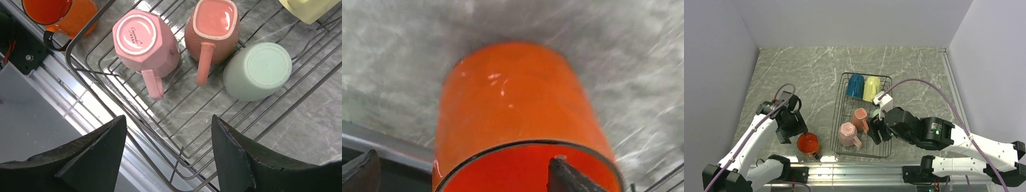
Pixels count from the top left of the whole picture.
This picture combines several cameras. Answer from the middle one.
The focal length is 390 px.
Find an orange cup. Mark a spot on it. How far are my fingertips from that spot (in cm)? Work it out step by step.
Where the fingertips would meet: at (463, 164), depth ≈ 14.9 cm
Orange cup: at (510, 146), depth ≈ 14.9 cm
Ahead = object depth − fingertip depth = 14.9 − 14.9 = 0.0 cm
Right of the fingertips ≈ 1.8 cm
Down from the fingertips ≈ -0.7 cm
Straight-line distance = √(ahead² + right² + down²) = √(0.0² + 1.8² + (-0.7)²) = 1.9 cm
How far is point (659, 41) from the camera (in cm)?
21.9
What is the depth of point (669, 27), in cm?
21.4
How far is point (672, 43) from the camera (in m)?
0.220
